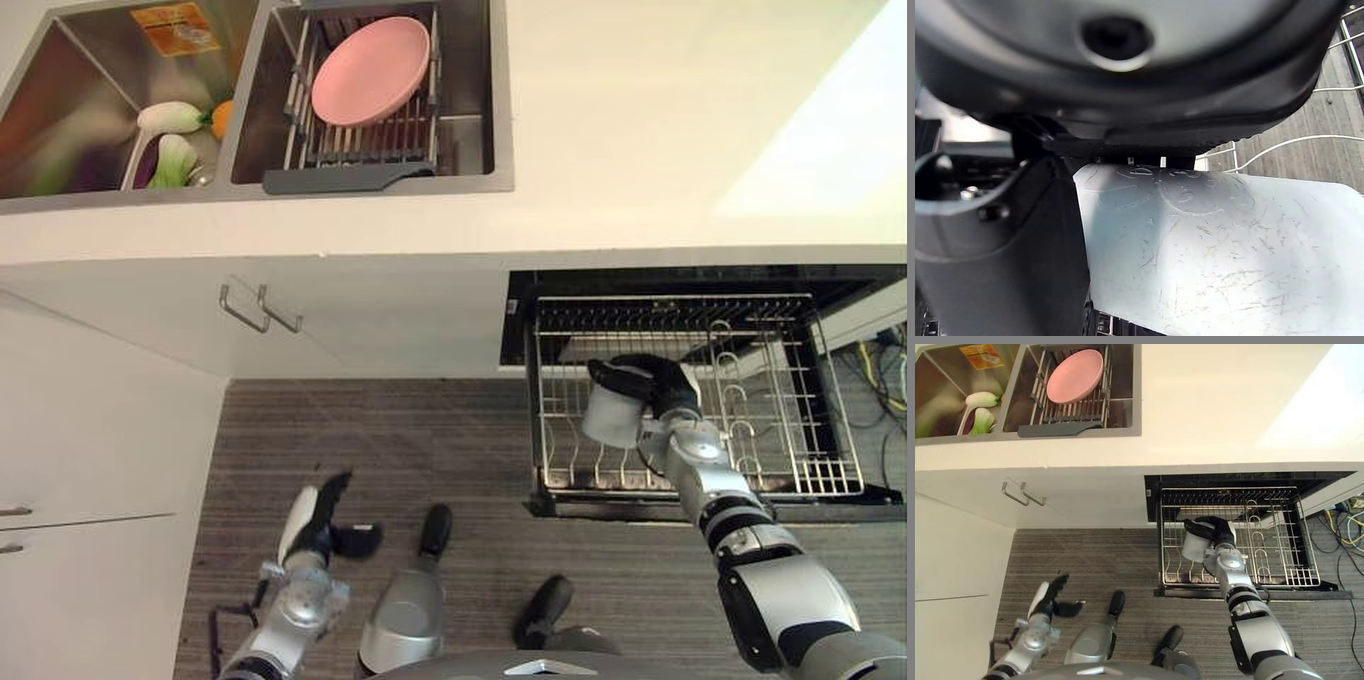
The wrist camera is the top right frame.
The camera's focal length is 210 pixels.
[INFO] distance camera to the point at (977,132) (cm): 4.9
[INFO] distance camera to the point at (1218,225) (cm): 8.5
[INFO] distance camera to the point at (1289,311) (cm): 7.4
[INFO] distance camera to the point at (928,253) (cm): 4.3
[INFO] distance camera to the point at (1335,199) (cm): 9.5
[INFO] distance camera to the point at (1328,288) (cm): 7.7
